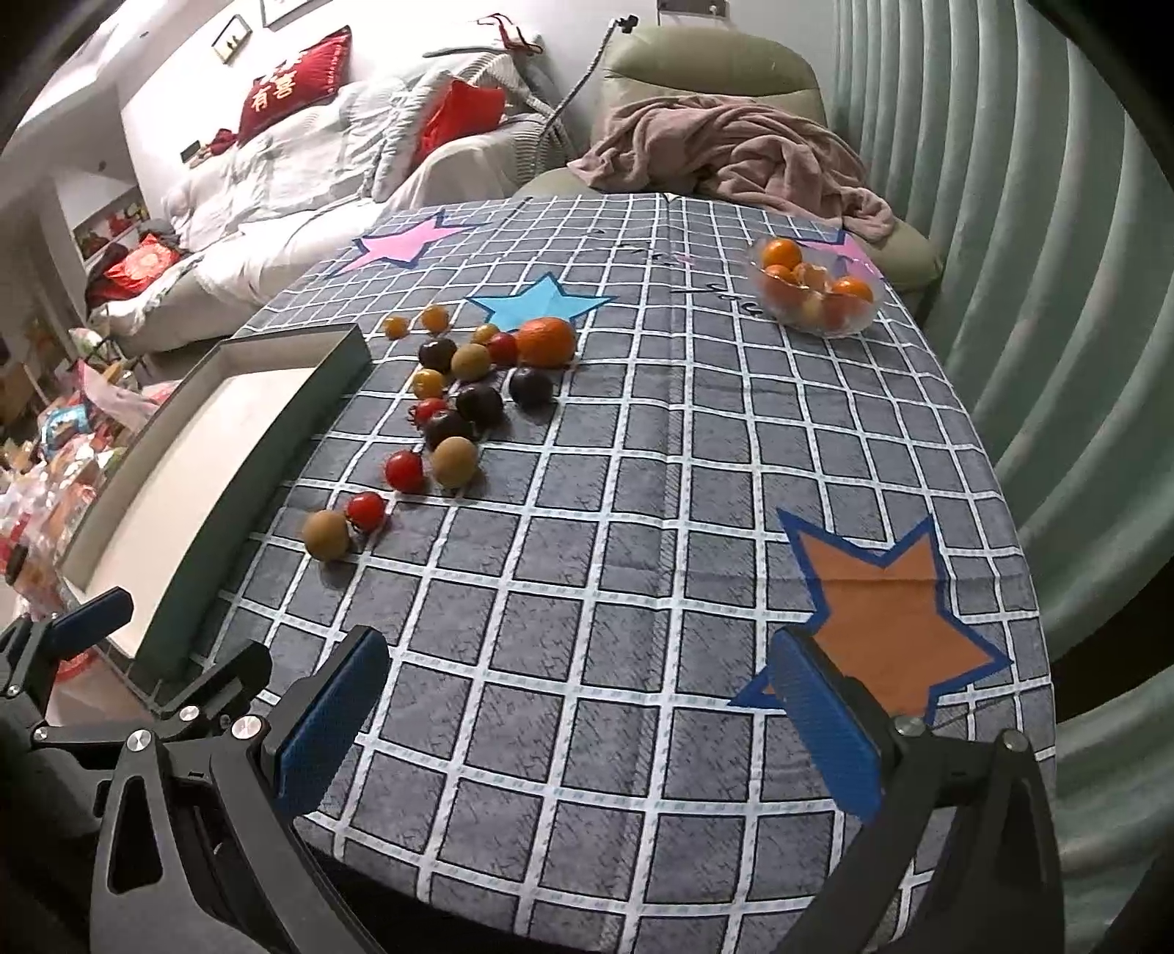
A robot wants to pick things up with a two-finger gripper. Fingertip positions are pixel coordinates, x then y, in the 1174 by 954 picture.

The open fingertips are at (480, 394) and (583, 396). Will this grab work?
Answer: No

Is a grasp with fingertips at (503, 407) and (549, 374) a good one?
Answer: No

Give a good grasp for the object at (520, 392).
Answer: [[502, 390], [561, 386]]

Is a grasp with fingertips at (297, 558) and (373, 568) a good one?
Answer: No

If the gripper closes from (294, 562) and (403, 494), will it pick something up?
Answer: Yes

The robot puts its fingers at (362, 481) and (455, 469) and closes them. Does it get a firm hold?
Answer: No

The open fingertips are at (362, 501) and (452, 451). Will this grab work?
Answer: No

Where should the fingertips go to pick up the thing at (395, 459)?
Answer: [[401, 443], [416, 514]]

